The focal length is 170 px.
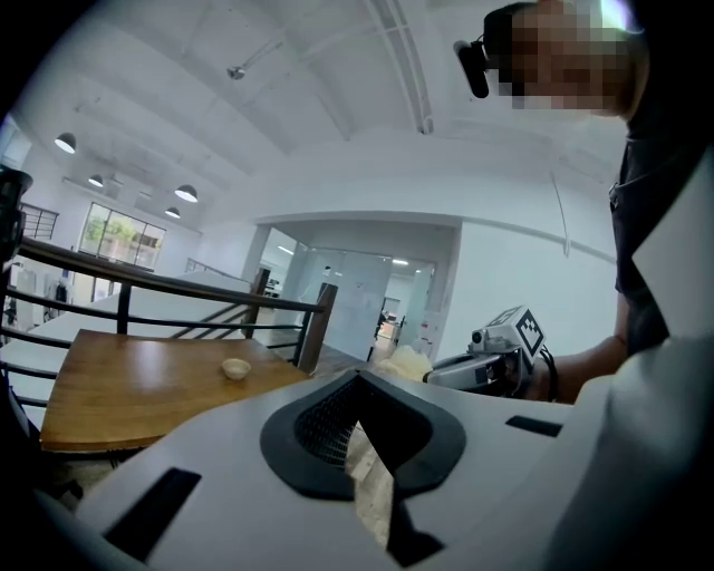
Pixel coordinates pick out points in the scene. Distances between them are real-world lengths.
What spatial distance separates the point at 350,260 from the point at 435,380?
13.143 feet

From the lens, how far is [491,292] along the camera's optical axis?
1164mm

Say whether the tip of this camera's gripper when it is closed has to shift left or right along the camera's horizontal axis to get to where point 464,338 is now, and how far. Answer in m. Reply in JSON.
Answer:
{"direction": "right", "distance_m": 0.889}

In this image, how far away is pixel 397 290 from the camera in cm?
461.9

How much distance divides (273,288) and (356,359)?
13.941 feet

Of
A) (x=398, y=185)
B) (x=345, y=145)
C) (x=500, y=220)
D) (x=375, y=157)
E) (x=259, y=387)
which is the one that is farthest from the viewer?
(x=345, y=145)

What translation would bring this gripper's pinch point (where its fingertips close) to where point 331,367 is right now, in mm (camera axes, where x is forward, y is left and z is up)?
(2604, 401, -1337)

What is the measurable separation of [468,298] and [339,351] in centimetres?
310.5

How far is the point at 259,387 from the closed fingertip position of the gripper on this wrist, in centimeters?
71.2

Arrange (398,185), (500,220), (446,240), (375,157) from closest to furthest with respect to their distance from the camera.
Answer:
(500,220)
(398,185)
(375,157)
(446,240)

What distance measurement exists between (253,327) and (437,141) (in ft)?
9.113

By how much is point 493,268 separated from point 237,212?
4.771m

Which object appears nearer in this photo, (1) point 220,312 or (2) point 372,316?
(1) point 220,312

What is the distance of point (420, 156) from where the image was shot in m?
1.612

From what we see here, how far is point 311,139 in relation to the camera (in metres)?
2.440

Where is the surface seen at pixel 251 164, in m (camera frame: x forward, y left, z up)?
(3.130, 2.476, 2.948)

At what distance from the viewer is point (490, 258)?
120.7 cm

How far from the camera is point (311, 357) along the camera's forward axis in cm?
183.0

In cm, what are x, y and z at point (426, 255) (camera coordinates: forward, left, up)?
(327.6, -148.3, 64.0)

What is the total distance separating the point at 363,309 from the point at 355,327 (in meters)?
0.444

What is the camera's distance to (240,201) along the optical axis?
336.4cm

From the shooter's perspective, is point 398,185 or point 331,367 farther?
point 331,367

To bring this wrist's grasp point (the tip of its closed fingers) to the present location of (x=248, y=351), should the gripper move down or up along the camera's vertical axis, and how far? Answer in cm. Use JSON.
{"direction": "down", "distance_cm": 31.8}

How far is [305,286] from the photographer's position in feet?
14.850

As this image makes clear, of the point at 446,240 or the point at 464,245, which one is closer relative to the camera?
the point at 464,245

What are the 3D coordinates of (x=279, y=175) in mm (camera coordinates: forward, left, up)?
(2783, 1476, 2189)

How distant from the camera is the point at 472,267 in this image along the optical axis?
1.265m
